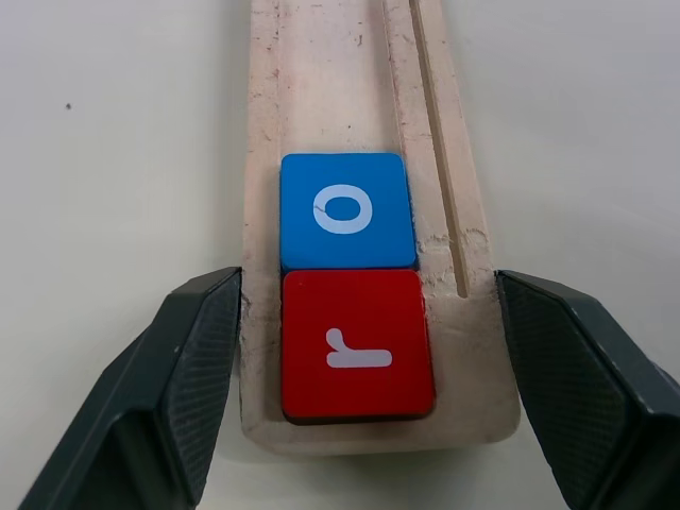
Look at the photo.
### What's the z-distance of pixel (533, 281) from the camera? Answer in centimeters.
9.0 cm.

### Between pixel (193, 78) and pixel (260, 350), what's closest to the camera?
Pixel (260, 350).

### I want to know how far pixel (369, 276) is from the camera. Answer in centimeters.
9.6 cm.

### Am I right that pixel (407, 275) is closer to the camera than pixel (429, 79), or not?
Yep.

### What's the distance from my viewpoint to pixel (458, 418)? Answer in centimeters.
8.9 cm.

